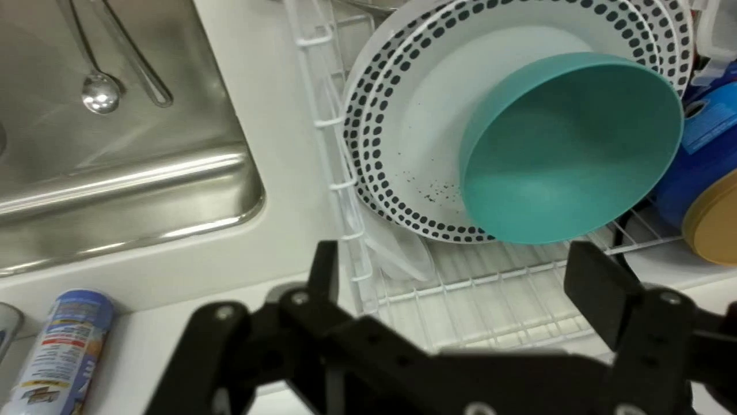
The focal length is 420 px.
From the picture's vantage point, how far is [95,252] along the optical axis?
1.694 ft

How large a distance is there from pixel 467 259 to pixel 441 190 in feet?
0.473

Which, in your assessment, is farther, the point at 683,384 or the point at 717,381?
the point at 717,381

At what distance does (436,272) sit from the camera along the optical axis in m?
0.514

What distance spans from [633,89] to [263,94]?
0.318 metres

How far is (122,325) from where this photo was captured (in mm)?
549

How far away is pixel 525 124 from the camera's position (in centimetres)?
36.6

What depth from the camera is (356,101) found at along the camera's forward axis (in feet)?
1.219

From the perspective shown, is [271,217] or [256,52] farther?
[271,217]

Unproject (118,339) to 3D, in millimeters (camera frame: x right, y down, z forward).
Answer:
(-320, 165, 535)

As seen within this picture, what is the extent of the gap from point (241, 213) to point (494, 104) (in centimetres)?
33.6

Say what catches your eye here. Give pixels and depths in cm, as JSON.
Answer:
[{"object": "bowl", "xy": [568, 154], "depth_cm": 38.2}]

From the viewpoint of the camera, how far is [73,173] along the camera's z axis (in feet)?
1.903

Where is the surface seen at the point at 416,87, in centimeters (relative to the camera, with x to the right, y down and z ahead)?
(3.6, -9.7, 33.9)

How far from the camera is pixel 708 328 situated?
11.1 centimetres

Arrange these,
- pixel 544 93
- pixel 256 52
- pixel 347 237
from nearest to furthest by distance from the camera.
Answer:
1. pixel 347 237
2. pixel 544 93
3. pixel 256 52

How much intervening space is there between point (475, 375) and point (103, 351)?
57.8cm

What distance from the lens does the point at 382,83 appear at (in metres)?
0.325
